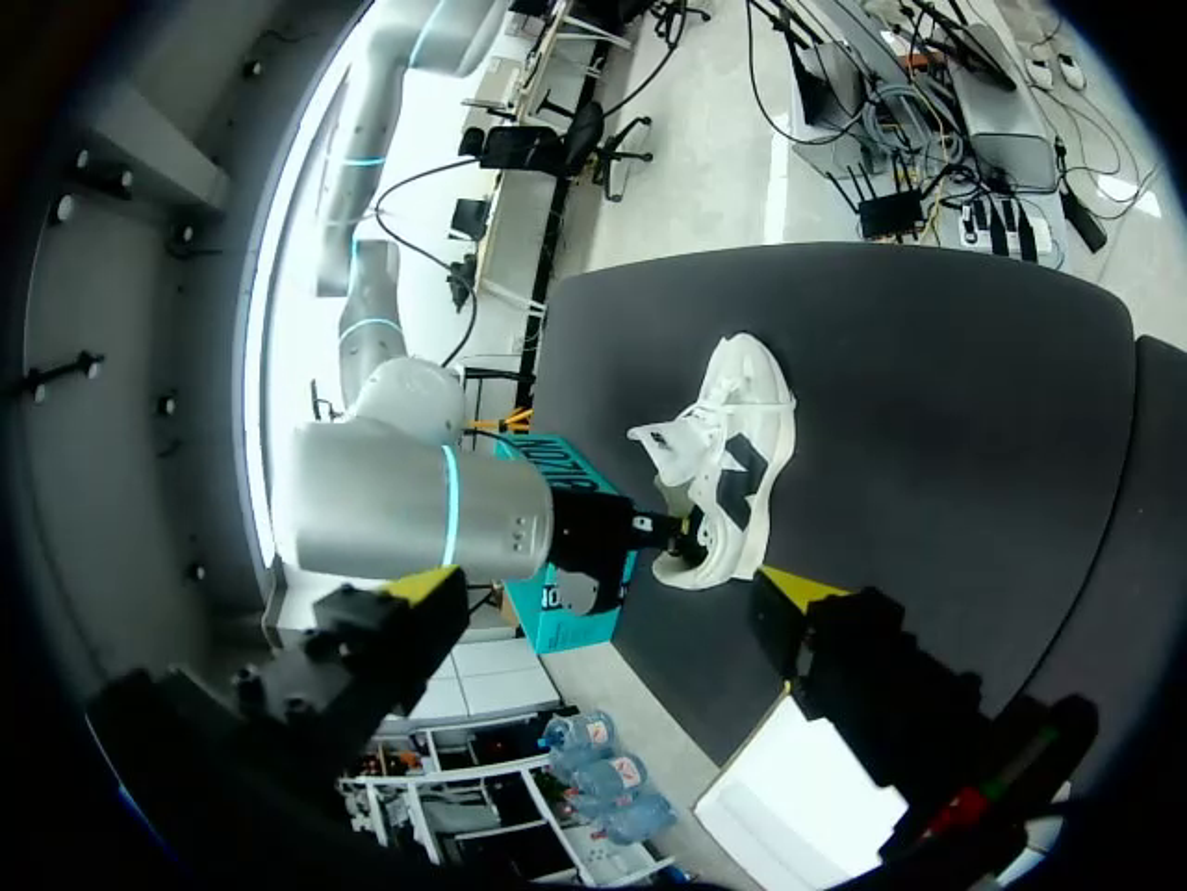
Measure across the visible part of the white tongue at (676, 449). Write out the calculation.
Actual span ≈ 5.8 cm
Endpoints: (658, 424), (695, 473)
Span in the image = √((695 − 658)² + (473 − 424)²) = 61 px
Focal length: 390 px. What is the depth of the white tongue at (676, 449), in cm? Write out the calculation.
Depth = focal length × actual span / span in the image = 390 × 5.8 / 61 = 37.1 cm
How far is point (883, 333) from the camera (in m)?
0.29
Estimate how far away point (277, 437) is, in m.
2.52
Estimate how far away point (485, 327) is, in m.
3.15
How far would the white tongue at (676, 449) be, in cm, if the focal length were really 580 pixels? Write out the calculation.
Depth = focal length × actual span / span in the image = 580 × 5.8 / 61 = 55.1 cm
